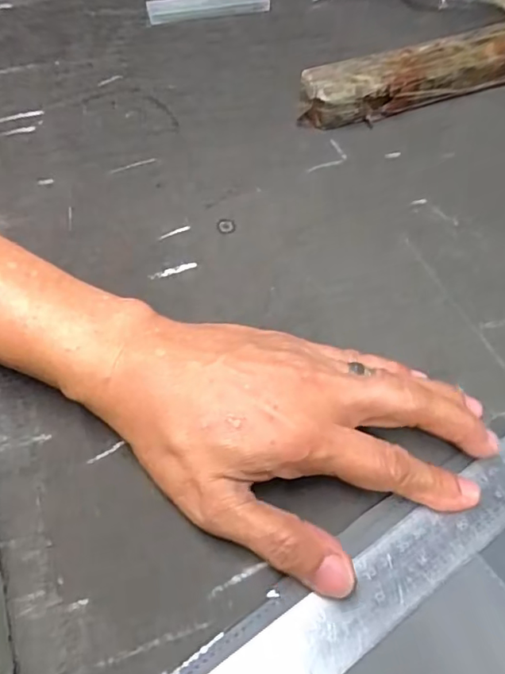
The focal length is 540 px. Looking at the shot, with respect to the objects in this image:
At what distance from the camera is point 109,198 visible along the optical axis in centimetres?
35.6

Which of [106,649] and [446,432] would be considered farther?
[446,432]

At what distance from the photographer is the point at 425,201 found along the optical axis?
36.6 centimetres

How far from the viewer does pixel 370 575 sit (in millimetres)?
233

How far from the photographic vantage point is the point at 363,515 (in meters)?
0.25

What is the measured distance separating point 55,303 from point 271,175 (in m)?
0.19

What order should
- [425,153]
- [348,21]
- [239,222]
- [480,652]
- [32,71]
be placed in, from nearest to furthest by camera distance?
[480,652] < [239,222] < [425,153] < [32,71] < [348,21]

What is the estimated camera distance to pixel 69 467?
0.849 feet

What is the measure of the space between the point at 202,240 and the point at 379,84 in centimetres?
18.6

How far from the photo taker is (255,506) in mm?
224

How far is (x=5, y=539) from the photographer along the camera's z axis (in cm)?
24.1

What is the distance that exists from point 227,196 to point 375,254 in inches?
4.16

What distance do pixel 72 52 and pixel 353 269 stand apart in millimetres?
316

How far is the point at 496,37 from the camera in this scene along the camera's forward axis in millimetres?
421

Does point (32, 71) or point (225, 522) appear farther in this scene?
point (32, 71)

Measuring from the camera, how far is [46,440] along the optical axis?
0.27 m

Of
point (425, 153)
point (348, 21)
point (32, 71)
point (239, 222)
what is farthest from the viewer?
point (348, 21)

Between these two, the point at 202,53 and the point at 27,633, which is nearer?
the point at 27,633

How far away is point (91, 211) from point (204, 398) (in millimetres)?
180

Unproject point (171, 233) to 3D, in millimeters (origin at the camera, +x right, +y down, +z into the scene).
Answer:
(-51, -66, 340)

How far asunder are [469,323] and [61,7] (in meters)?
0.46

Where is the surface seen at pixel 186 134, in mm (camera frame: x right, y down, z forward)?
(-49, -151, 397)

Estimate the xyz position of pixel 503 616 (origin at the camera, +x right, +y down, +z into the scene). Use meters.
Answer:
(0.104, 0.116, 0.225)
